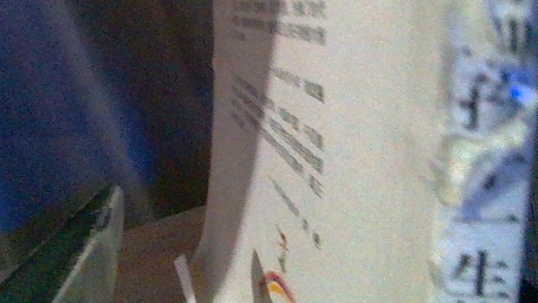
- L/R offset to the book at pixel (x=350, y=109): Right: 1.2 cm.
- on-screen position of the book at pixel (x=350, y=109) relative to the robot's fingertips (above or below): Above.
